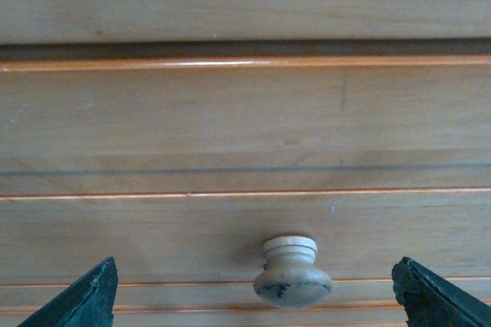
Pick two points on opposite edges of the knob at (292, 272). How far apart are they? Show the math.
Actual size ~ 2.3 cm
Endpoints: (292, 236), (292, 307)
Size in the image = 307 - 236 = 71 px
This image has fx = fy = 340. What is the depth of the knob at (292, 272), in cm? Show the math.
Depth = focal length * actual size / size in the image = 340 * 2.3 / 71 = 11.0 cm
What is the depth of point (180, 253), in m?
0.121
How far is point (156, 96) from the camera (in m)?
0.065
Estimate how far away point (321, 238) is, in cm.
11.4
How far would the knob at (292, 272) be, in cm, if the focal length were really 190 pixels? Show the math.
Depth = focal length * actual size / size in the image = 190 * 2.3 / 71 = 6.2 cm
